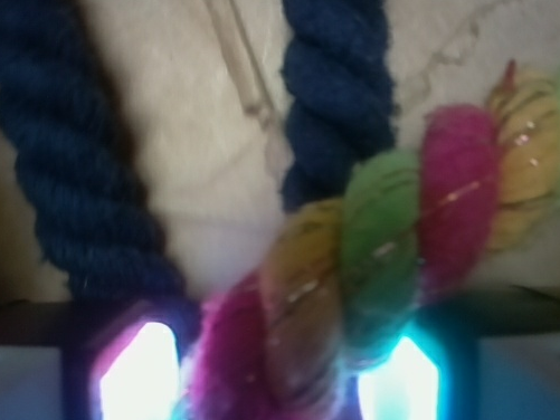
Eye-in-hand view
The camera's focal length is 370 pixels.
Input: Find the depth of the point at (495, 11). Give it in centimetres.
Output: About 7.9 cm.
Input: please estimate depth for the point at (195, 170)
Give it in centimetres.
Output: About 8.3 cm.
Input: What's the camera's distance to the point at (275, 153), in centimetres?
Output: About 8.2 cm.
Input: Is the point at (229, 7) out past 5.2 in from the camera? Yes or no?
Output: No.
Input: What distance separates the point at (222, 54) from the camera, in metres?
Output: About 0.080 m.
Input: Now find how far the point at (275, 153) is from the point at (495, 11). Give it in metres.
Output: About 0.058 m.
